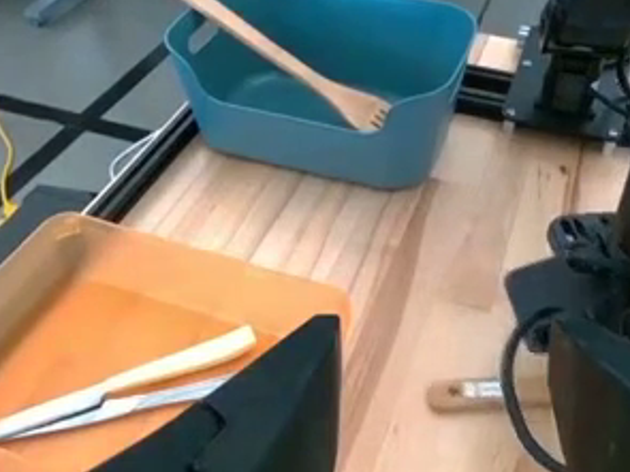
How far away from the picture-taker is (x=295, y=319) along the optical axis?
1.714 ft

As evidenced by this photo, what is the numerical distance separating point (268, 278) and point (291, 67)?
24.9 centimetres

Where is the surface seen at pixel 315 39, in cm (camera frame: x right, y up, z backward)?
(0.2, 21.7, -76.5)

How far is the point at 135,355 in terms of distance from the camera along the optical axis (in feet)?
1.778

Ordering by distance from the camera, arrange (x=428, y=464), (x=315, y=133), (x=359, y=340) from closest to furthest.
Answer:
1. (x=428, y=464)
2. (x=359, y=340)
3. (x=315, y=133)

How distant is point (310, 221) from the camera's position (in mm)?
641

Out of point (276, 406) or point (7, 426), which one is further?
point (7, 426)

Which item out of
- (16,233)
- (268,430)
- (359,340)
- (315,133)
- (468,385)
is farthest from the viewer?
(16,233)

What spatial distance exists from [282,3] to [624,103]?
1.253ft

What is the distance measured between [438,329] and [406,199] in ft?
0.519

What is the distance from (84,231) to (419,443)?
306mm

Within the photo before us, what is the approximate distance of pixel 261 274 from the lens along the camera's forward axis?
511mm

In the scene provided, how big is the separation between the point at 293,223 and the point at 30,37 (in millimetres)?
2334

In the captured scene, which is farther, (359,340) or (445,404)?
(359,340)

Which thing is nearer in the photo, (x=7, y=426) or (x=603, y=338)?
(x=603, y=338)

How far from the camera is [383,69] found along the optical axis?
2.463 feet

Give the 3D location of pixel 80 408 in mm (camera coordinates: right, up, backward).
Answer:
(-161, -120, -499)

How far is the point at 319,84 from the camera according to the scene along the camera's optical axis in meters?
0.644

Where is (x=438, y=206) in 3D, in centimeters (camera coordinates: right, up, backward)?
(11.9, 2.8, -64.9)

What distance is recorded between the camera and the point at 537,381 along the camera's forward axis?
504mm

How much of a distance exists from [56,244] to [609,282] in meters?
0.415

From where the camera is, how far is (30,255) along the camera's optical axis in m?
0.552

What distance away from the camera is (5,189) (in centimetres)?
201.0
